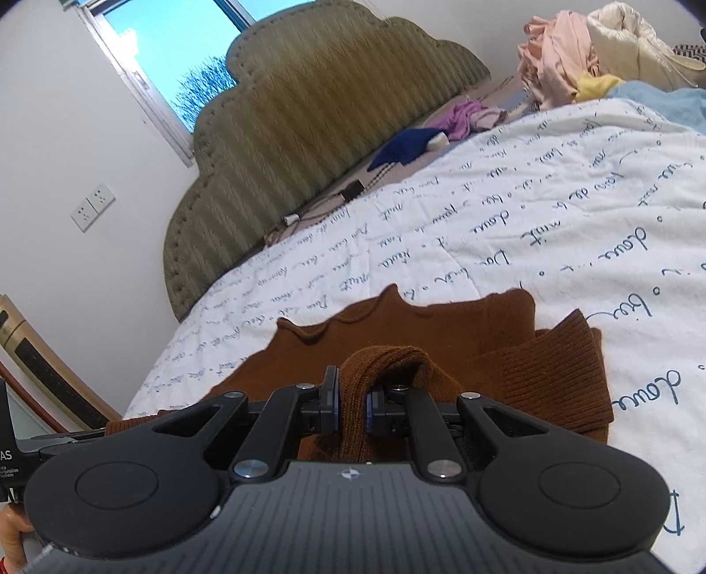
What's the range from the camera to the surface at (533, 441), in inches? 2.4 inches
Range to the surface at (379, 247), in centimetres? 44.8 centimetres
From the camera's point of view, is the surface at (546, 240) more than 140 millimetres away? Yes
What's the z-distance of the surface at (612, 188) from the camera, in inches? 9.8 inches
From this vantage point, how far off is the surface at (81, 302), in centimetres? 92.9 centimetres
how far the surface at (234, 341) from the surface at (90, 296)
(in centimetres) 91.7 centimetres
